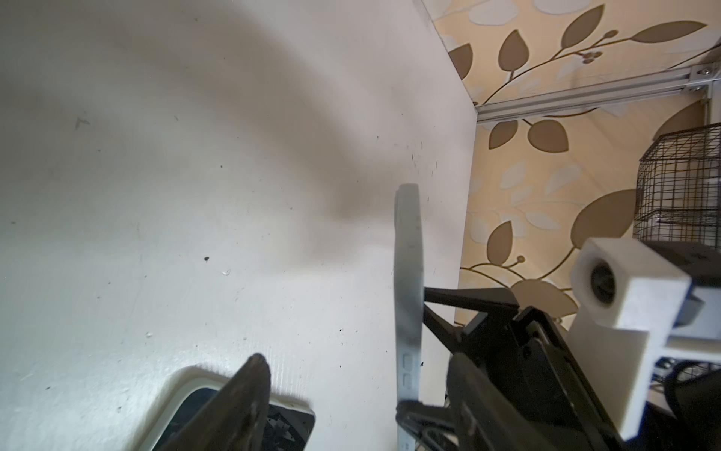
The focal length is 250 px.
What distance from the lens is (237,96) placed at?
18.2cm

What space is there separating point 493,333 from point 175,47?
0.923 ft

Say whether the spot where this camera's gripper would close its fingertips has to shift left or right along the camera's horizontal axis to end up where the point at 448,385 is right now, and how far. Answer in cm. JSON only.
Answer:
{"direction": "right", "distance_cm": 3.3}

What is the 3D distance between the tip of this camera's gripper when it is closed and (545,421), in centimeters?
11.4

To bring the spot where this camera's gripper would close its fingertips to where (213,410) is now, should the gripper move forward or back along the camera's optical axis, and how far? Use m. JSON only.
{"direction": "back", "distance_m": 0.028}

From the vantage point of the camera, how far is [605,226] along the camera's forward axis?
0.54 meters

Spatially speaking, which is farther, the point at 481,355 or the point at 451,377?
the point at 481,355

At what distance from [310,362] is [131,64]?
25.6cm

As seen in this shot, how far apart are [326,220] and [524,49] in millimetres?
525

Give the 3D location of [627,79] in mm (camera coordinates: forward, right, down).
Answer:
(516, 552, -283)

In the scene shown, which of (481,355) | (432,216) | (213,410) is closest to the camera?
(213,410)

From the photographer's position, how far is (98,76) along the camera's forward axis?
0.13 m

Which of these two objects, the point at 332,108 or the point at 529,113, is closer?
the point at 332,108

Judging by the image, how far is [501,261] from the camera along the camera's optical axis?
647 millimetres

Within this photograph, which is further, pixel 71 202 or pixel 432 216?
pixel 432 216

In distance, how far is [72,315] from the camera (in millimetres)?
127

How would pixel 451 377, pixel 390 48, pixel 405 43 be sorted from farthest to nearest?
pixel 405 43 > pixel 390 48 > pixel 451 377

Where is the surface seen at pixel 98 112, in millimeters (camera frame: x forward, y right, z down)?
(129, -134, -54)

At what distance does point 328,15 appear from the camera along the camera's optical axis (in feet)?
0.80

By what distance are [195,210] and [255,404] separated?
0.13 m

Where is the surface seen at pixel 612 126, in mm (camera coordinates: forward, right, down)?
(552, 556, -206)

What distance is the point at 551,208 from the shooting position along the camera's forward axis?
0.60 m

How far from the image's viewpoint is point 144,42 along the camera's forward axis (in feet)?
0.46

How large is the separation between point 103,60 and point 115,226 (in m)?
0.08

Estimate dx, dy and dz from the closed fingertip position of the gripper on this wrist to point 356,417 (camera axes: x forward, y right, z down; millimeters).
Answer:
(236, -3, 185)

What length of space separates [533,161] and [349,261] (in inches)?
23.43

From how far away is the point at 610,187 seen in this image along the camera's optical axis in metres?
0.54
